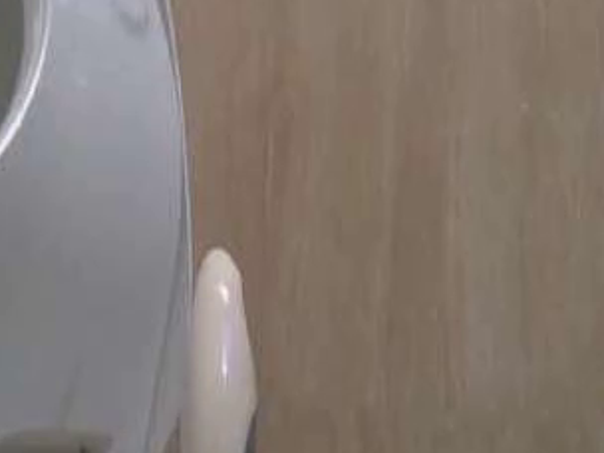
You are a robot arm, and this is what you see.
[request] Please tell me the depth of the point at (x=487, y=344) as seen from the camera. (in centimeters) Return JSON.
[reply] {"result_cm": 53.0}
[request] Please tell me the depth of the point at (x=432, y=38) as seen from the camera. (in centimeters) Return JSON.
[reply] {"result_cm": 60.4}
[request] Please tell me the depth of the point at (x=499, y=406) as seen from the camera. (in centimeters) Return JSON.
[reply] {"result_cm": 51.7}
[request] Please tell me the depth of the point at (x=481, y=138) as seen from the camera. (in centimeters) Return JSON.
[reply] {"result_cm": 56.5}
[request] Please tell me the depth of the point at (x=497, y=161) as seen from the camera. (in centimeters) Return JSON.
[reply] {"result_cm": 55.5}
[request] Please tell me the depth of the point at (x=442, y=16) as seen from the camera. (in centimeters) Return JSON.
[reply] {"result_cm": 60.3}
